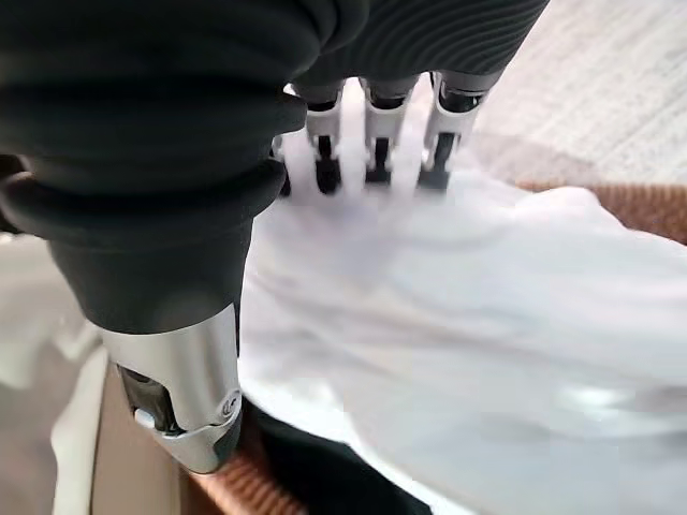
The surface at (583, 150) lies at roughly 22.9 inches from the camera.
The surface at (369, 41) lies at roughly 3.1 inches from the camera.
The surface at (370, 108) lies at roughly 5.3 inches from the camera.
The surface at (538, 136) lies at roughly 25.1 inches from the camera.
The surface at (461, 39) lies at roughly 3.1 inches from the camera.
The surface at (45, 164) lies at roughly 1.7 inches from the camera.
